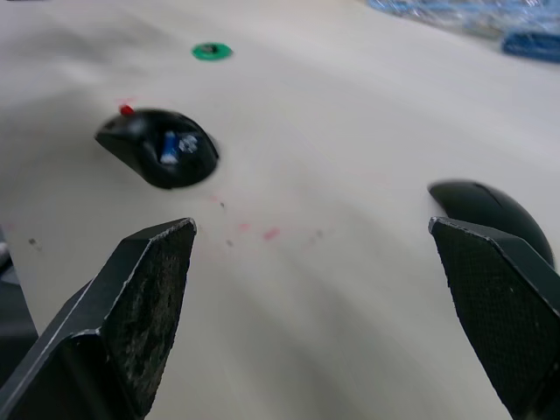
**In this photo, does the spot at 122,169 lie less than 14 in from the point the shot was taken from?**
Yes.

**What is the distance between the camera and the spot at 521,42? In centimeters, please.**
Approximately 41.5 cm.

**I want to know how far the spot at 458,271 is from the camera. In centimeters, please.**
Approximately 8.6 cm.

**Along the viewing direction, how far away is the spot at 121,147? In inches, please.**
Approximately 9.9 in.

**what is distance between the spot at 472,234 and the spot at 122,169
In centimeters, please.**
Approximately 24.8 cm.

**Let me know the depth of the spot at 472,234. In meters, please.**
Approximately 0.080 m.

